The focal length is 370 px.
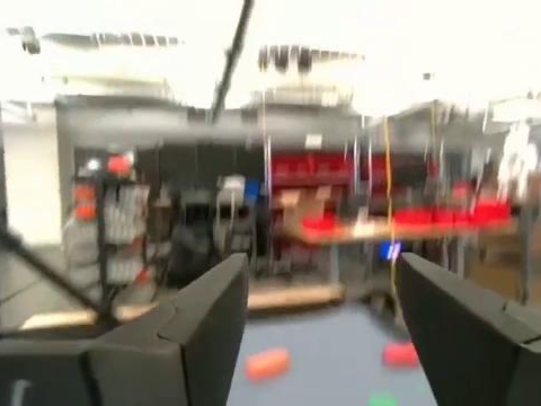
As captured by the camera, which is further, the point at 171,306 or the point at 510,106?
the point at 510,106

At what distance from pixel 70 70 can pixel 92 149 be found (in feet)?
2.687

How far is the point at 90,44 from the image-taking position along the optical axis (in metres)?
3.586

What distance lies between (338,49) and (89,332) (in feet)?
11.960

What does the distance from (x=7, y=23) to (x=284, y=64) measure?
2593mm

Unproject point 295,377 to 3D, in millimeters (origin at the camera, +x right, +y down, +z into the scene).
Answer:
(37, 254, 525)

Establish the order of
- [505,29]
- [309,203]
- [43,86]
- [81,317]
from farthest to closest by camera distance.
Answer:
[43,86]
[505,29]
[309,203]
[81,317]

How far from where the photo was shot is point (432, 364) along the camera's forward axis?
83 mm

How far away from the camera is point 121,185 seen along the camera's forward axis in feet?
8.217

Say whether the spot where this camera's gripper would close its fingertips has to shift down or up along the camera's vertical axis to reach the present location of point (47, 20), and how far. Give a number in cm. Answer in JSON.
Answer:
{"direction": "up", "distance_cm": 167.2}

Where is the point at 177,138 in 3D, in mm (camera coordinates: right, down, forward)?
(-1026, -719, 4085)

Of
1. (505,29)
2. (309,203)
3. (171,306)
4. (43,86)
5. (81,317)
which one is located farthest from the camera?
(43,86)

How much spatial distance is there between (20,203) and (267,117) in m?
2.873

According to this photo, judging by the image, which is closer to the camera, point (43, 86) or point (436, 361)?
point (436, 361)

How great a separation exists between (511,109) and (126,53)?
4.010m

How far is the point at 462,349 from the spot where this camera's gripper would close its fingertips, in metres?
0.046

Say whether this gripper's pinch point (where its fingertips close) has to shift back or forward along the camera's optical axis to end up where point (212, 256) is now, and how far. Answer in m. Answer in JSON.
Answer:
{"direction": "forward", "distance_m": 0.486}

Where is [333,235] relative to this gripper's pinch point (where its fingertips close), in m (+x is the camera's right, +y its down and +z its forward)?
(0.419, 0.203, 2.387)

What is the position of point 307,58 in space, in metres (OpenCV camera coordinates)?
(0.384, -1.502, 3.756)

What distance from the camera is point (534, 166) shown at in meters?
3.155

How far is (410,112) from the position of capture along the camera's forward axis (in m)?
4.040

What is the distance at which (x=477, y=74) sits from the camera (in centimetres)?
372.5

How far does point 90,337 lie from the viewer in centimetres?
64.7

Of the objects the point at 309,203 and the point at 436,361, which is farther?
the point at 309,203

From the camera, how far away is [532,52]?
137.82 inches

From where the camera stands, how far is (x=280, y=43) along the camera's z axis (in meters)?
3.678

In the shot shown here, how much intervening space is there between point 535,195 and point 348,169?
1856 millimetres
